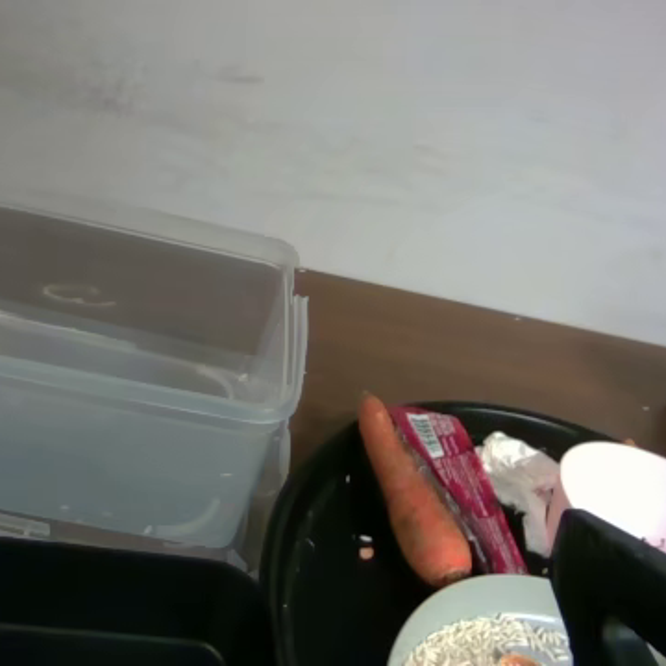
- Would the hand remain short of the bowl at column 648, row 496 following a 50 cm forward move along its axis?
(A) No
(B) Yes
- (A)
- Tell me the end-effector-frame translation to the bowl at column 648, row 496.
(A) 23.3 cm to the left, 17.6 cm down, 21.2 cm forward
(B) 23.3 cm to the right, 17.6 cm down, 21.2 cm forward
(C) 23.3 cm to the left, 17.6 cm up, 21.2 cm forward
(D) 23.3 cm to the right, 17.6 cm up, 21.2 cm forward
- (B)
